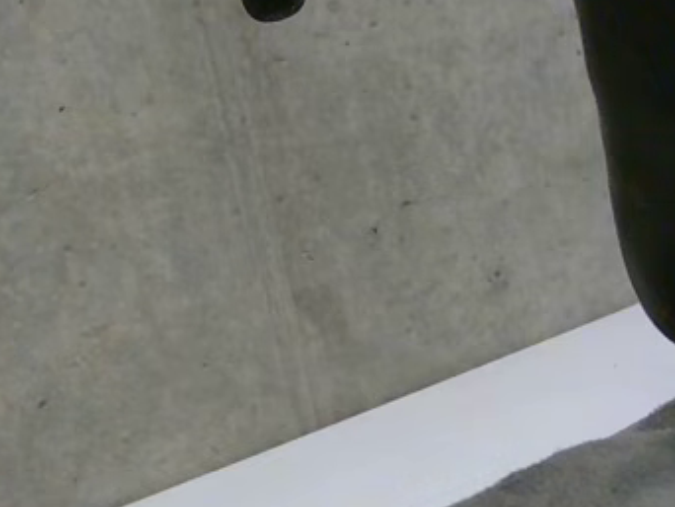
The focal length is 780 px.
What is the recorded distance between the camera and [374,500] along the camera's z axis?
56.5 cm

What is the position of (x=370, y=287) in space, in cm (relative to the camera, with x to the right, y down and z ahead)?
(2.7, 2.9, 69.7)

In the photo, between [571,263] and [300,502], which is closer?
[300,502]

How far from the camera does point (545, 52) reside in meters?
0.752

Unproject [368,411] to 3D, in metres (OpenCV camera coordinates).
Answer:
(0.025, 0.139, 0.703)

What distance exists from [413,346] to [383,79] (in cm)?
24.2

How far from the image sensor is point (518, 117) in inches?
29.37

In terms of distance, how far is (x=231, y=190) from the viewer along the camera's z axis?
25.07 inches

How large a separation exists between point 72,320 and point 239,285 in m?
0.138

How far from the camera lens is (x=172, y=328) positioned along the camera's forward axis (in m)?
0.627

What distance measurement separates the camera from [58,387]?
593 millimetres

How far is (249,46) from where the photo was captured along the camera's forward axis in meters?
0.631

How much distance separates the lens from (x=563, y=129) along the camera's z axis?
769 mm

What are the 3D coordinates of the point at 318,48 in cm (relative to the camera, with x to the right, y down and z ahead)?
(-1.7, -17.7, 65.7)

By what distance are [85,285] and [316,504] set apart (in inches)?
9.42

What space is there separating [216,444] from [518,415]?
24.6 centimetres

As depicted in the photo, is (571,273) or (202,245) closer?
(202,245)

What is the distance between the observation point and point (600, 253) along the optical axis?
80.0 centimetres

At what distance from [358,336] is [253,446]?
131mm

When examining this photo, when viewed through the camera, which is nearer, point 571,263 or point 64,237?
point 64,237

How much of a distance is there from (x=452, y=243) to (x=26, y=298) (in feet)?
1.237
